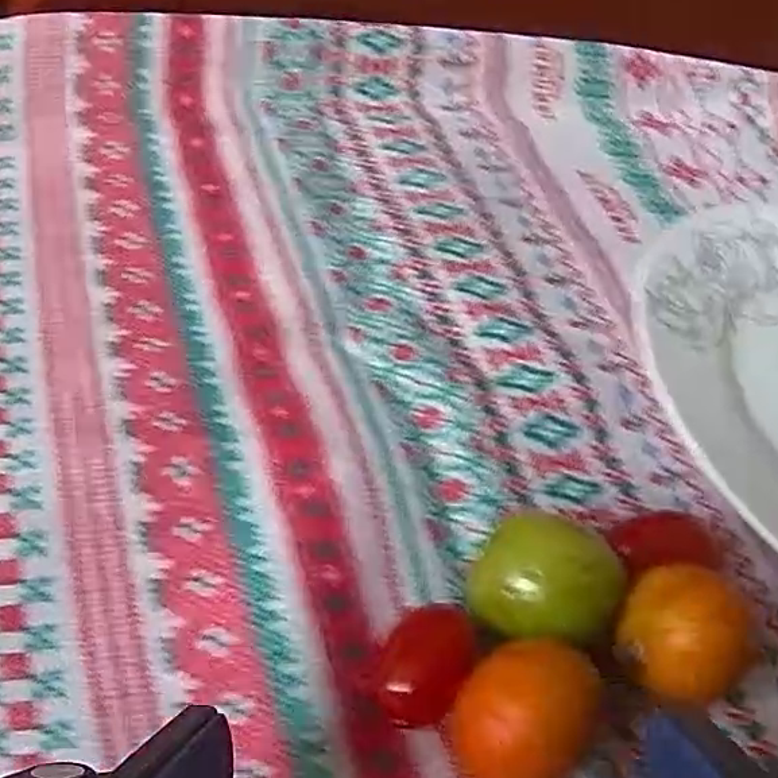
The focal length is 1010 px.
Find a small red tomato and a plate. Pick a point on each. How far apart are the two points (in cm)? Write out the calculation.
Small red tomato: at (433, 649), depth ≈ 19.4 cm
Plate: at (770, 321), depth ≈ 31.8 cm
Gap in the image plane ≈ 13.8 cm
Depth gap = 31.8 - 19.4 = 12.4 cm
Total distance = sqrt(gap in the image plane^2 + depth gap^2) = sqrt(13.8^2 + 12.4^2) = 18.6 cm
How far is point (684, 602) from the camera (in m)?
0.202
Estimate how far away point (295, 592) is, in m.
0.207
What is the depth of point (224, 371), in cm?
24.6
